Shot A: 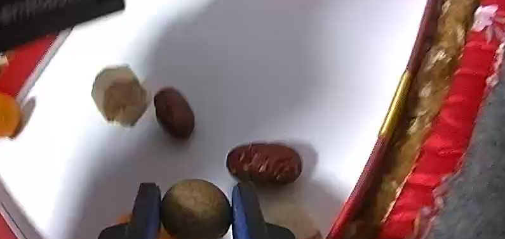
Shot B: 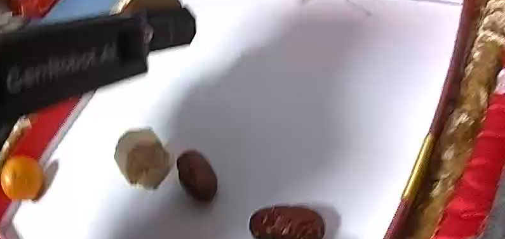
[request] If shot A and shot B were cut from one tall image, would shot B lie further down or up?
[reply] up
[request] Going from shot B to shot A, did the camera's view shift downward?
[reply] yes
